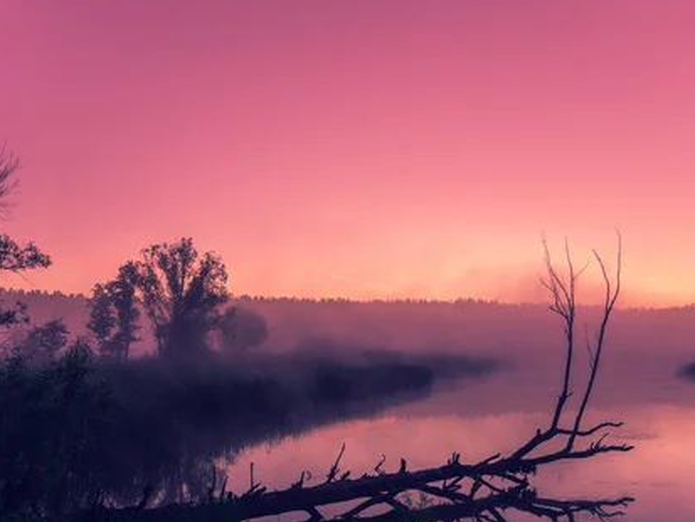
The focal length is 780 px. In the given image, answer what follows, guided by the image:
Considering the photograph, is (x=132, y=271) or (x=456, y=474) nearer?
(x=456, y=474)

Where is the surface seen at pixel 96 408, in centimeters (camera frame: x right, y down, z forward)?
(-608, 357, 1866)

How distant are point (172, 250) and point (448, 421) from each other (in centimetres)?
2666

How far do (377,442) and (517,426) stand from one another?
10667mm

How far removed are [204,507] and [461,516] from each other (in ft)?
27.5

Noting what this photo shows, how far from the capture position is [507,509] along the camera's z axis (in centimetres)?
2353

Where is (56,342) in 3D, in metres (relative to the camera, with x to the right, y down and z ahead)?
(-16.68, 4.68, 44.14)

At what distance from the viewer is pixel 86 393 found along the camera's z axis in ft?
60.7

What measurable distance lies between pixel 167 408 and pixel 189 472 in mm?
9693

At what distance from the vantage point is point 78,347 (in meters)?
19.3

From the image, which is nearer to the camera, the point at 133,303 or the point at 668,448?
the point at 668,448

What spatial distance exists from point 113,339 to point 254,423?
79.0 ft

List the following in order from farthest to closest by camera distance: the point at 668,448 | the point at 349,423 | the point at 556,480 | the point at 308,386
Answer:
1. the point at 308,386
2. the point at 349,423
3. the point at 668,448
4. the point at 556,480

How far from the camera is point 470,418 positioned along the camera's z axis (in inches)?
1878

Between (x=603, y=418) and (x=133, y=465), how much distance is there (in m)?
29.1

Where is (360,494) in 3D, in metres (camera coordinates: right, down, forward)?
(0.37, 6.39, 21.19)

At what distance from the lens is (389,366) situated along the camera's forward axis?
67.6 meters

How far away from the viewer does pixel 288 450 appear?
3397 centimetres

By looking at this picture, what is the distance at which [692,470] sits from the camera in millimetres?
31002

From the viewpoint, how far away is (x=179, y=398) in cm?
3978

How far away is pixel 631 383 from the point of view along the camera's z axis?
80.0 m

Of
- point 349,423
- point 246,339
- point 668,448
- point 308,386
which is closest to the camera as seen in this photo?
point 668,448
